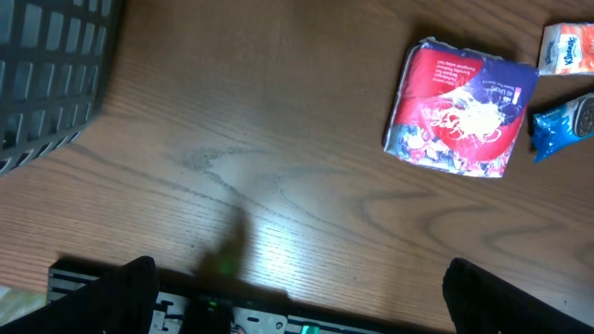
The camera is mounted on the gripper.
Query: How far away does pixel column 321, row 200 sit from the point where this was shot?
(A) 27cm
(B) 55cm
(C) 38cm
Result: (C)
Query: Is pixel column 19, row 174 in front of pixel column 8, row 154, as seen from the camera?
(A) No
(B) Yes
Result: (A)
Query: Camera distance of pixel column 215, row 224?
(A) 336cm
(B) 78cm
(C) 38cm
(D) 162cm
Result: (C)
